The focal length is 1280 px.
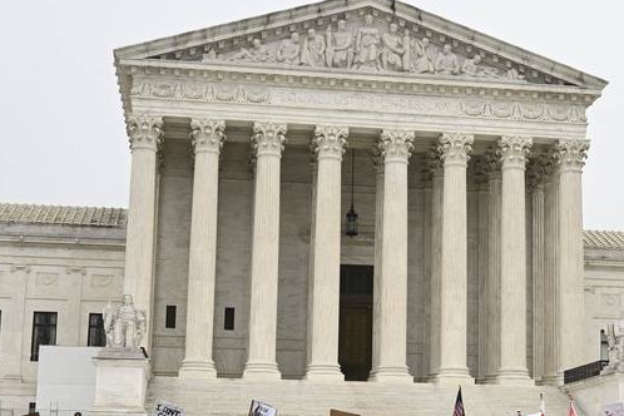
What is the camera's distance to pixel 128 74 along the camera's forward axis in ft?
160

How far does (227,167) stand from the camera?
53.5 m

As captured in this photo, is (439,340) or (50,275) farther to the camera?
(50,275)

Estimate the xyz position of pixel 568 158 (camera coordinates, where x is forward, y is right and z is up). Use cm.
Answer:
(4860, 984, 191)

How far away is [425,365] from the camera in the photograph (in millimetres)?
52340

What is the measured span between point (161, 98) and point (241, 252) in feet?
26.9

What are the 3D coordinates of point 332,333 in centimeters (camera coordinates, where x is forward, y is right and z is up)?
(4700, 77, -463)

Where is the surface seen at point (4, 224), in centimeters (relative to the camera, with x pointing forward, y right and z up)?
(5767, -1359, -76)

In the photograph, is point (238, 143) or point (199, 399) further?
point (238, 143)

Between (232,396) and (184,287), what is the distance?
8736mm

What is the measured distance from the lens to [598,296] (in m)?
60.2

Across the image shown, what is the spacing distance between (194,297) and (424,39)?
43.4 ft

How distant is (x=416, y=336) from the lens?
52419 mm

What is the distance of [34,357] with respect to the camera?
5635 centimetres

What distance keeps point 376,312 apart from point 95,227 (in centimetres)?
1603

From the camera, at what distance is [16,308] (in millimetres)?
57084

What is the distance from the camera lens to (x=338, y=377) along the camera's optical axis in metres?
45.9

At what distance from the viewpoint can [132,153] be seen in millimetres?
47525

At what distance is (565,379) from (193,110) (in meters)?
17.0

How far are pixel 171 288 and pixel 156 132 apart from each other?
7.42m

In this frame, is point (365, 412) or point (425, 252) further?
point (425, 252)
